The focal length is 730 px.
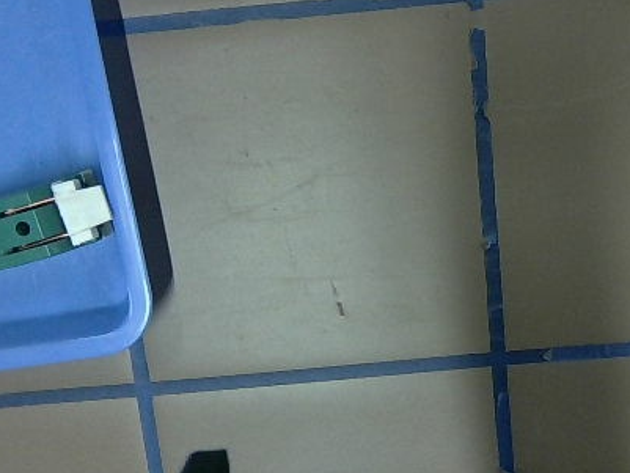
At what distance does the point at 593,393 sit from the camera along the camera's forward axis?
481 mm

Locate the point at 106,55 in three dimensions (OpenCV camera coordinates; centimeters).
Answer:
(-12.9, -11.3, 46.5)

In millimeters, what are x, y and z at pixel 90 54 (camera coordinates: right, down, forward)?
(-131, -107, 438)

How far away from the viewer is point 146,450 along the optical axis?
0.524m

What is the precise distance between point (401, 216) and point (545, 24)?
15.0cm

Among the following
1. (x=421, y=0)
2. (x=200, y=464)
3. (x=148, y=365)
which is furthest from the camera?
(x=148, y=365)

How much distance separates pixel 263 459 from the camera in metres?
0.517

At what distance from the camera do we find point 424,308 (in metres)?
0.481

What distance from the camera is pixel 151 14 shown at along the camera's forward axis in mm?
458

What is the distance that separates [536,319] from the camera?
47.4 cm

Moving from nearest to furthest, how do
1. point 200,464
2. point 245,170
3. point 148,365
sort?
point 200,464 → point 245,170 → point 148,365

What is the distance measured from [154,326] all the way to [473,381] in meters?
0.217

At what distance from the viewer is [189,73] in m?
0.463

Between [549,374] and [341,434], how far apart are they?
0.147m

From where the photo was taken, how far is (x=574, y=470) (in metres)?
0.495

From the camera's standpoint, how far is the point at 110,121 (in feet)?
1.455

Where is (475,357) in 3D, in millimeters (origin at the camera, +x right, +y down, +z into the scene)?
(107, 81, 484)

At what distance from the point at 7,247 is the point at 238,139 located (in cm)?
15.0

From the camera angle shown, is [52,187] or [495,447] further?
[495,447]

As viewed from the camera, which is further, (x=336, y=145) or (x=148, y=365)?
(x=148, y=365)

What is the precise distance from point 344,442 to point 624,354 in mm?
198

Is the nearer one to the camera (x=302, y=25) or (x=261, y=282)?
(x=302, y=25)

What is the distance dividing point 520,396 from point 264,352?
0.175 m
